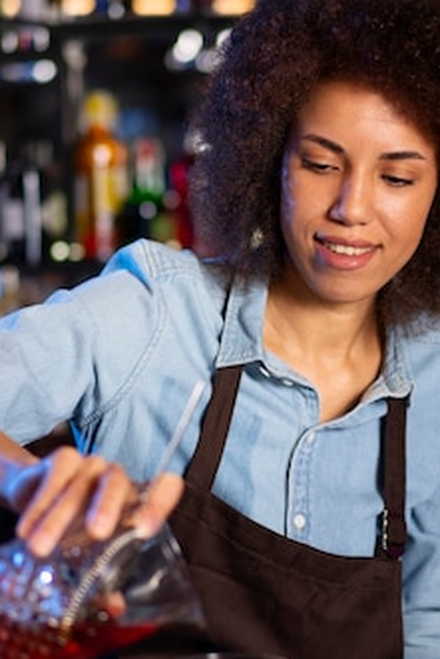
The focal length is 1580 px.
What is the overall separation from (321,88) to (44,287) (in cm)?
229

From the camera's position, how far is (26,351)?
1497 mm

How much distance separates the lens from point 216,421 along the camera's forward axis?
1596 mm

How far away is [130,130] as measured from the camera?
401cm

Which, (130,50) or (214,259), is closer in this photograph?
(214,259)

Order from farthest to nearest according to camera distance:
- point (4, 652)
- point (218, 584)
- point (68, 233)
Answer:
point (68, 233)
point (218, 584)
point (4, 652)

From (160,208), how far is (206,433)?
209 cm

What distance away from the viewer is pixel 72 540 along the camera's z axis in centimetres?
99

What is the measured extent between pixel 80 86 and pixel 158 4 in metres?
0.28

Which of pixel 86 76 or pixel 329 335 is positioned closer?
pixel 329 335

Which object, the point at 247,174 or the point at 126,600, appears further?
the point at 247,174

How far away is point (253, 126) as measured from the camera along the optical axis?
171cm

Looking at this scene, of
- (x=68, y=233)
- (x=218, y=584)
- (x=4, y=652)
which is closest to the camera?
(x=4, y=652)

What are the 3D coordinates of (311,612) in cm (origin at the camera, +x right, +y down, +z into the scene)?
(9, 28, 158)

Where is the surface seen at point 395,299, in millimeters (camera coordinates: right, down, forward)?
(194, -33, 1748)

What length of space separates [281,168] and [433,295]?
226mm

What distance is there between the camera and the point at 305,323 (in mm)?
1699

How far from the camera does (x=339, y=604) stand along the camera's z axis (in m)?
1.59

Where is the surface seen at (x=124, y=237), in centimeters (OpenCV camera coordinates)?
(-22, -21, 358)

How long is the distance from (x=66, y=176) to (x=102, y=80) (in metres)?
0.58

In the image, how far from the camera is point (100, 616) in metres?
1.00

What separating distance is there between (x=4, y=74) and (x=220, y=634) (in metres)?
2.66

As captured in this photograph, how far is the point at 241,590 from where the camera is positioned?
5.20 ft
